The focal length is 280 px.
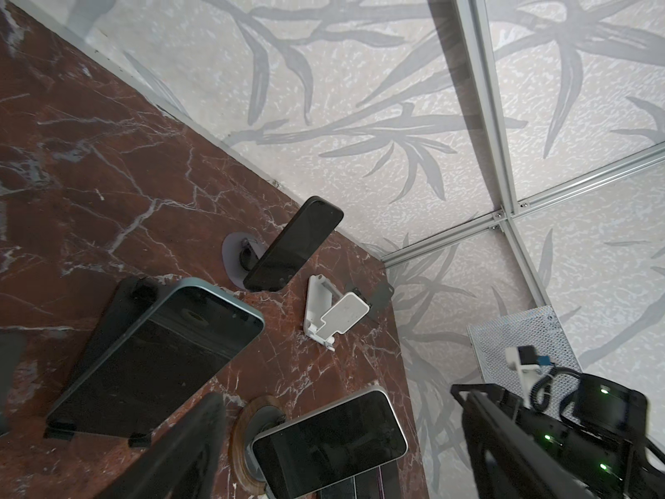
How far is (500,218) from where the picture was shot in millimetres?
746

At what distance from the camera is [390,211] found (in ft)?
2.372

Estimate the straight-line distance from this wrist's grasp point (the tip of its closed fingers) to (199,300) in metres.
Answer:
0.127

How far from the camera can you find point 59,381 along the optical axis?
0.737 feet

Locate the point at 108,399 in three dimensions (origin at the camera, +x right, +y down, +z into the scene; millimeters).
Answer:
(-155, 98, 202)

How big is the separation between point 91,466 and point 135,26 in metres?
0.426

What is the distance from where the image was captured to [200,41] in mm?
366

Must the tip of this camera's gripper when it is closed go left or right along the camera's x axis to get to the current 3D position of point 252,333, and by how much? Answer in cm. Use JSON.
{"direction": "left", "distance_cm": 6.3}

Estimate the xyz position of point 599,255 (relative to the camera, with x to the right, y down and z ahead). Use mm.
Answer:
(622, 12, 621)

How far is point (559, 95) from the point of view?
478 mm

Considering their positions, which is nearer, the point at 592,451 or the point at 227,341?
the point at 227,341

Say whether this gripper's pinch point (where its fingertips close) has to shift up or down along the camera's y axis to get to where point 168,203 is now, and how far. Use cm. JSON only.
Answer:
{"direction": "up", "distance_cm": 10.3}

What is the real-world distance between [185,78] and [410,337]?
0.771 meters

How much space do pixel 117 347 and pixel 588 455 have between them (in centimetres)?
52.4

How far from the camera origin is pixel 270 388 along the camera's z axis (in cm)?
38.2

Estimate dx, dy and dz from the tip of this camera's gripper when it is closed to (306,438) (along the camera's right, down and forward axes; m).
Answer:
(-0.028, 0.123, 0.184)

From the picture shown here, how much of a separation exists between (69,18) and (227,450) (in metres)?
0.488

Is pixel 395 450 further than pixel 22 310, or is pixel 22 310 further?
pixel 395 450

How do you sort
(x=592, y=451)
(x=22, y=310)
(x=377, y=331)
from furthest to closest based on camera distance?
(x=377, y=331), (x=592, y=451), (x=22, y=310)

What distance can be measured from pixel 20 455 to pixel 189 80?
1.340 feet

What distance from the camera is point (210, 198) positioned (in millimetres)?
404

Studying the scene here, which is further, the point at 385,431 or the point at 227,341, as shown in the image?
the point at 385,431

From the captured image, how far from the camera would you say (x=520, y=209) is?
0.726 metres

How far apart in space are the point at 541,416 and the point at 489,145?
0.429 meters

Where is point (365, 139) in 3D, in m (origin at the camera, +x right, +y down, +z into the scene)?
(0.064, -0.193, 0.525)

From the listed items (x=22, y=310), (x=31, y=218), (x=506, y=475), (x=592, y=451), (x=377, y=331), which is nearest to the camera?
(x=506, y=475)

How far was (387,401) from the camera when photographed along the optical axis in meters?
0.267
